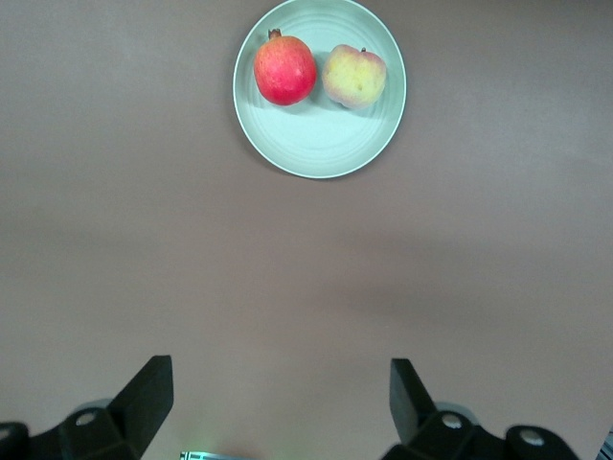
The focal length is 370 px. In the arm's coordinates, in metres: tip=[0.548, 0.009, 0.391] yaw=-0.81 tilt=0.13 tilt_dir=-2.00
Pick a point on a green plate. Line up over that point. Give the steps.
Green plate: at (316, 144)
Where the gripper would land: (285, 210)
Gap right in the picture ≈ 0.045 m
Gap up in the picture ≈ 0.094 m
Picture right, in the arm's axes = (cos(yaw), sin(yaw)) = (cos(-0.81), sin(-0.81)) = (0.689, -0.724)
Picture up, in the arm's axes = (-sin(yaw), cos(yaw)) = (0.724, 0.689)
Move = gap right * picture right + gap up * picture up = 0.045 * (0.689, -0.724) + 0.094 * (0.724, 0.689) = (0.099, 0.032) m
Goal = tip + move = (0.548, 0.009) + (0.099, 0.032) = (0.647, 0.041) m
Length of the move = sqrt(0.099^2 + 0.032^2) = 0.104 m
Already lined up (within 0.02 m)? 0.104 >= 0.02, so no
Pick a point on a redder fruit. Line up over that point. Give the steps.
Redder fruit: at (284, 70)
Where the gripper would land: (285, 210)
Gap right in the picture ≈ 0.003 m
Gap up in the picture ≈ 0.179 m
Picture right, in the arm's axes = (cos(yaw), sin(yaw)) = (cos(-0.81), sin(-0.81)) = (0.689, -0.724)
Picture up, in the arm's axes = (-sin(yaw), cos(yaw)) = (0.724, 0.689)
Move = gap right * picture right + gap up * picture up = 0.003 * (0.689, -0.724) + 0.179 * (0.724, 0.689) = (0.132, 0.121) m
Goal = tip + move = (0.548, 0.009) + (0.132, 0.121) = (0.680, 0.130) m
Length of the move = sqrt(0.132^2 + 0.121^2) = 0.179 m
Already lined up (within 0.02 m)? 0.179 >= 0.02, so no
